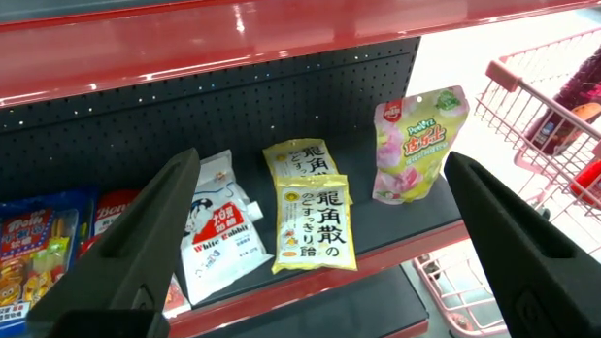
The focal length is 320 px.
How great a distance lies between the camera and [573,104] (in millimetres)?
494

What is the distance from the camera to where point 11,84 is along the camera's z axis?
17.1 cm

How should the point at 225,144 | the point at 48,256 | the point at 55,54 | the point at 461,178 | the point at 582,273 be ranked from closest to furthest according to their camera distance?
the point at 582,273, the point at 461,178, the point at 55,54, the point at 48,256, the point at 225,144

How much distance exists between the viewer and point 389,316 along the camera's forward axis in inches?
32.88

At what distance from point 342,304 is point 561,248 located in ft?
2.77

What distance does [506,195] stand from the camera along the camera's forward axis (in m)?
0.10

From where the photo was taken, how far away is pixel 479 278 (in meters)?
0.92

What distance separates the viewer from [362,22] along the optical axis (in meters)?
0.21

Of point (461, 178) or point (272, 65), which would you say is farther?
point (272, 65)

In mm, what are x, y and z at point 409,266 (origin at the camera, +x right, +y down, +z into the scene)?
(321, 289, 934)

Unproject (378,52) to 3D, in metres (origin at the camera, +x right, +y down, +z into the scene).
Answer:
(0.151, -0.226, 0.623)

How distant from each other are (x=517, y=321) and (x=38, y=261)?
617 mm

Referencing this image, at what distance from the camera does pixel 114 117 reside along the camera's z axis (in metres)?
0.53

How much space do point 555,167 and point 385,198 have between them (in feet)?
0.86

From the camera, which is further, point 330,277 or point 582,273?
point 330,277

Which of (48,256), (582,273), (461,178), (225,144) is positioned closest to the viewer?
(582,273)

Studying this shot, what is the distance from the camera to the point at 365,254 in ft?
1.75

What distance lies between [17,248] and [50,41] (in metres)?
0.49

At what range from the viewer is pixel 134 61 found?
0.18 m

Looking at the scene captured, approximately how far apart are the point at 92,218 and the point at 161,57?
0.50 metres

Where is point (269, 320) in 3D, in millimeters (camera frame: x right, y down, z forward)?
(-82, 396, 826)

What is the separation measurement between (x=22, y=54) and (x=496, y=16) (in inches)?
12.13

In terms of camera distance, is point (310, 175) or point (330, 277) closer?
point (330, 277)
